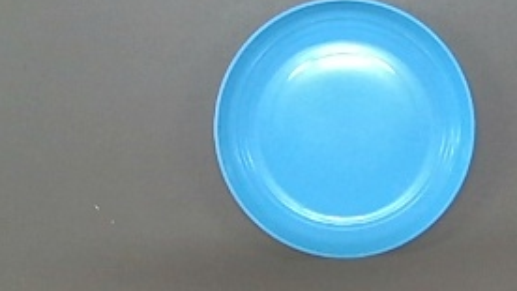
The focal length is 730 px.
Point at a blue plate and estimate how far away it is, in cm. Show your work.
Location: (345, 104)
Edge pixels: (216, 128), (472, 128)
Size in pixels = 472 - 216 = 256 px
Actual size ~ 19.5 cm
Distance from the camera = focal length * actual size / size in pixels = 730 * 19.5 / 256 = 55.6 cm
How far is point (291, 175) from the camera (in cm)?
57.2
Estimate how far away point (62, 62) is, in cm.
57.6
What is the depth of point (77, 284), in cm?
60.0
